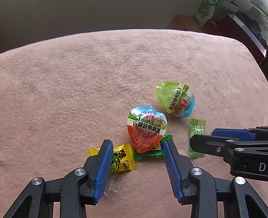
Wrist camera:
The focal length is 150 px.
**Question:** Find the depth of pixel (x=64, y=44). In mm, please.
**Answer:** 173 mm

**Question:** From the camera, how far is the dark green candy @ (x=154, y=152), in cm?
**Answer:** 15 cm

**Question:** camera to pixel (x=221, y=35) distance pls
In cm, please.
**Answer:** 61 cm

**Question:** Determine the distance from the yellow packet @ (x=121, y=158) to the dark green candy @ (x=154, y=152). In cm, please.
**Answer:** 4 cm

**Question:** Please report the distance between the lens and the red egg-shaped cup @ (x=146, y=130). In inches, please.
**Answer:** 6 in

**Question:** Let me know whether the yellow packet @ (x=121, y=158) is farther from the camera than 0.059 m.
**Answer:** Yes

